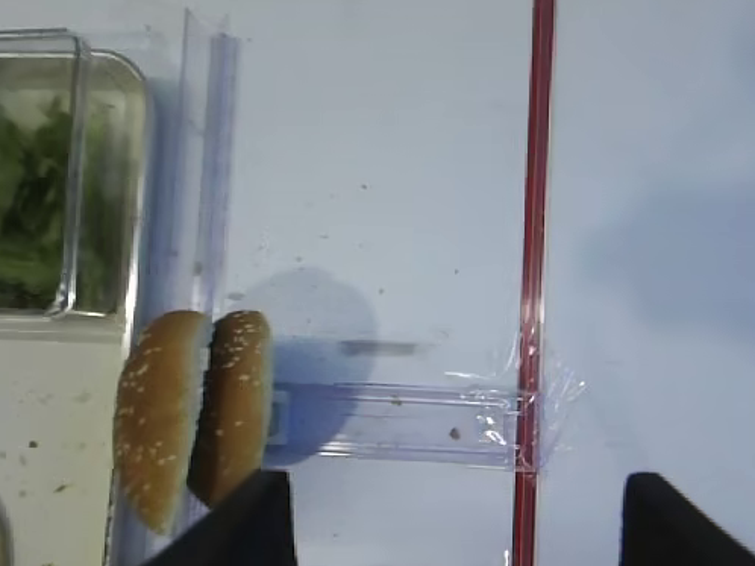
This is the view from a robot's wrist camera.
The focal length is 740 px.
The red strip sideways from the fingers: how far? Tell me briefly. Just about 1.8 inches to the right.
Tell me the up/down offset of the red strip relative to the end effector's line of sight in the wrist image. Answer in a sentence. Move 3.4 inches up.
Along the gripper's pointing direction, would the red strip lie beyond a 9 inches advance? yes
